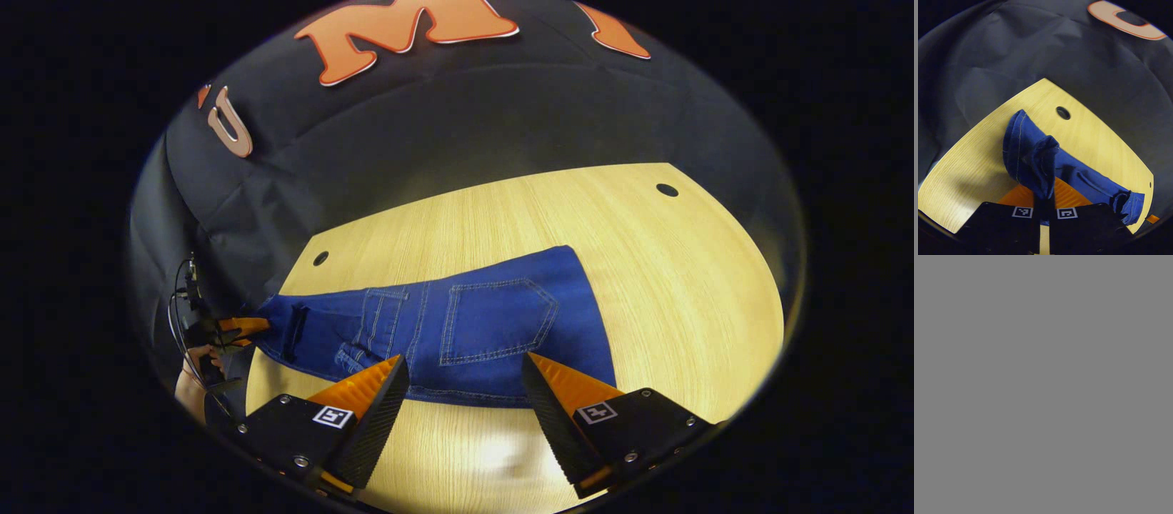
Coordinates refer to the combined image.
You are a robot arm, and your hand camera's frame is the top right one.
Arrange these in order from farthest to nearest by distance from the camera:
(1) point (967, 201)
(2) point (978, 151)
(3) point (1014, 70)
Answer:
(3) point (1014, 70) → (2) point (978, 151) → (1) point (967, 201)

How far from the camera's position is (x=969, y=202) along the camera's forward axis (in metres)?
0.108

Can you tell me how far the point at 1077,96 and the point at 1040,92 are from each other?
16.7cm

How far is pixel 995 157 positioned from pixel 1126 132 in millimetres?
564

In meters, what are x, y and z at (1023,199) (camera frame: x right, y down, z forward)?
(-0.020, 0.073, 0.082)

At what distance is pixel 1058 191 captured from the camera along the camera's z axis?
0.095m

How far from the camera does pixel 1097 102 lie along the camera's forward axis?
0.430 metres

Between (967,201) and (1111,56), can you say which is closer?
(967,201)

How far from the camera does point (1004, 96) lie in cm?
48.9

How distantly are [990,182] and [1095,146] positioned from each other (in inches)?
13.28

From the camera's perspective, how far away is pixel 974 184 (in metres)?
0.134

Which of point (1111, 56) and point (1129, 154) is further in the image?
point (1129, 154)

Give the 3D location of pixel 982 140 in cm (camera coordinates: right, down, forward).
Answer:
(-11.9, 2.6, 18.9)

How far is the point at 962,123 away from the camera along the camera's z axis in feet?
1.789

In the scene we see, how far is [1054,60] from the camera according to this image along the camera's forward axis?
0.350 m

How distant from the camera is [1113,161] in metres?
0.355

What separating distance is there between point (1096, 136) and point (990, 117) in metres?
0.356

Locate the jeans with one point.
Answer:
(1031,152)
